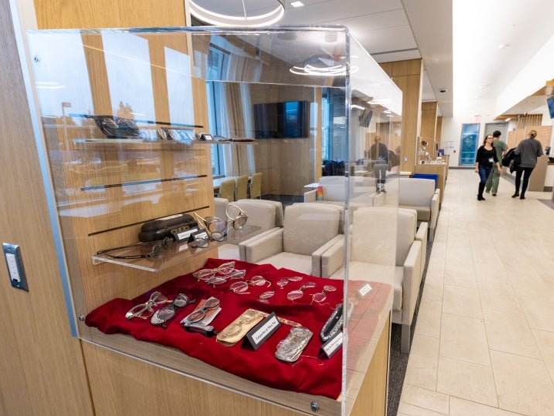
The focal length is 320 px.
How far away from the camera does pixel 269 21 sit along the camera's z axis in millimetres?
3824

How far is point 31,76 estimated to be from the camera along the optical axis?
35.5 inches

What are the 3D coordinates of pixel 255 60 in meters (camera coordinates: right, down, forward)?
(-0.07, -0.49, 1.11)

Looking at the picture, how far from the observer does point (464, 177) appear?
1312cm

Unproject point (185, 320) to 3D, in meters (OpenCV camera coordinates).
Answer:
(-0.26, 0.32, 0.93)

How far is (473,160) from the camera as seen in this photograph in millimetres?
17065

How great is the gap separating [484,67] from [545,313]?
935 centimetres

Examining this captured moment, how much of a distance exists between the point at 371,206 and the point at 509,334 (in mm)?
2182

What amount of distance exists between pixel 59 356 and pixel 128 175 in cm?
62

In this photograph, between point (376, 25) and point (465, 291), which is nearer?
point (465, 291)

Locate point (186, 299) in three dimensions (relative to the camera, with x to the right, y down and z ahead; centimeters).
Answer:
(-29, 30, 107)

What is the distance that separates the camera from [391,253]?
55.4 inches

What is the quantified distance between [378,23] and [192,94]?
4473mm

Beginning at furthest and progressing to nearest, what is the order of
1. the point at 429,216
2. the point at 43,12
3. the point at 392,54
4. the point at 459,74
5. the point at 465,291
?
the point at 459,74 → the point at 392,54 → the point at 429,216 → the point at 465,291 → the point at 43,12

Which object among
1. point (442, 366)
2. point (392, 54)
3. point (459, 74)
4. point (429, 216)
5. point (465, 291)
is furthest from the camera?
point (459, 74)

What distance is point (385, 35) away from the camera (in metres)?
5.22

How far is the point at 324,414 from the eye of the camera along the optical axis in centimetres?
65

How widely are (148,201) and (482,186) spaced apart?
8.47 m

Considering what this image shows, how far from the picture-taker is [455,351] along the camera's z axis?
212 cm

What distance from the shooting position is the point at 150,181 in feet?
3.89

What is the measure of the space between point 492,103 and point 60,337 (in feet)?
62.4

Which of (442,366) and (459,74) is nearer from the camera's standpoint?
(442,366)

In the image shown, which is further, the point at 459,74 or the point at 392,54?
the point at 459,74
